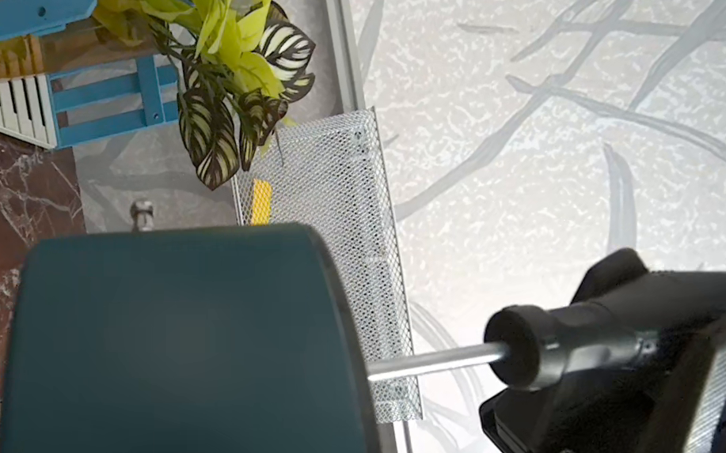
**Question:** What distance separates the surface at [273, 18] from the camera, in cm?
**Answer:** roughly 42.8 cm

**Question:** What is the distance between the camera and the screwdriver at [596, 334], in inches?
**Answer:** roughly 6.5 in

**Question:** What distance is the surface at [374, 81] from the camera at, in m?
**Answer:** roughly 0.774 m

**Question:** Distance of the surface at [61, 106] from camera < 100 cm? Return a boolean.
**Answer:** true

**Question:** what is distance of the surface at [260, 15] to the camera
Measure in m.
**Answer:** roughly 0.395 m

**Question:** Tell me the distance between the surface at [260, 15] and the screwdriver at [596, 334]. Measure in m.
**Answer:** roughly 0.317 m

